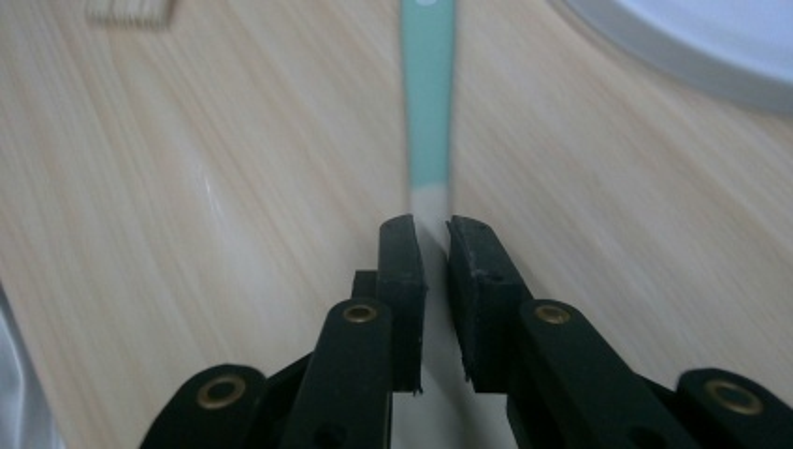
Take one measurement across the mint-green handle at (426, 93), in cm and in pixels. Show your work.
True span: about 1.4 cm
Edges: (406, 93), (449, 93)
Apparent span = 449 - 406 = 43 px
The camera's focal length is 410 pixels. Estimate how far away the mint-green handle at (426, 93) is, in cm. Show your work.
Depth = focal length * true span / apparent span = 410 * 1.4 / 43 = 13.3 cm
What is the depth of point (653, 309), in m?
0.11
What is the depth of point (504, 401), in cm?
9.1
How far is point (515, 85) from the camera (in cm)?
12.6
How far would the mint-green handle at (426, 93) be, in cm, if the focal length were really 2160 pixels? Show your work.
Depth = focal length * true span / apparent span = 2160 * 1.4 / 43 = 70.3 cm
